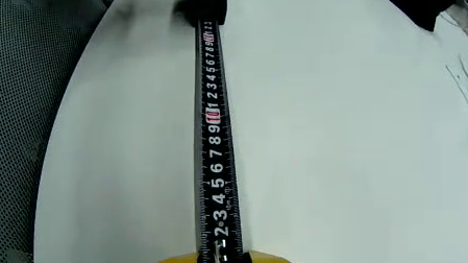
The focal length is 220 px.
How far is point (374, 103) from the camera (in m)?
0.174
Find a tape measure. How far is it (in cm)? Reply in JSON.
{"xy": [221, 242], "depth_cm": 11.7}
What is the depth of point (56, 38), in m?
0.207
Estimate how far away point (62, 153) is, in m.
0.163
